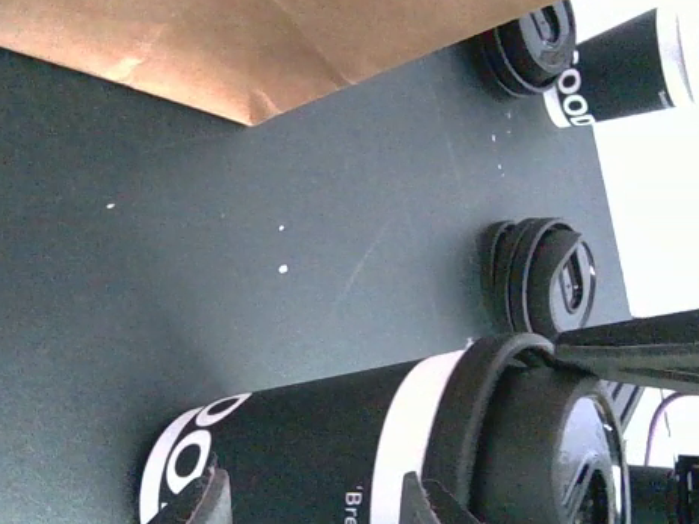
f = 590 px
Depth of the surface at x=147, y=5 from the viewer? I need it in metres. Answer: About 0.169 metres
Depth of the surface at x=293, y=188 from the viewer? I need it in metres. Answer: About 0.260 metres
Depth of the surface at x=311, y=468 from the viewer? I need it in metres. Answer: About 0.132 metres
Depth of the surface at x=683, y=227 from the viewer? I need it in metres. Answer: About 0.672 metres
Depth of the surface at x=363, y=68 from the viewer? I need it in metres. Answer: About 0.203 metres
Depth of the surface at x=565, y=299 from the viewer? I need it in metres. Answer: About 0.386 metres
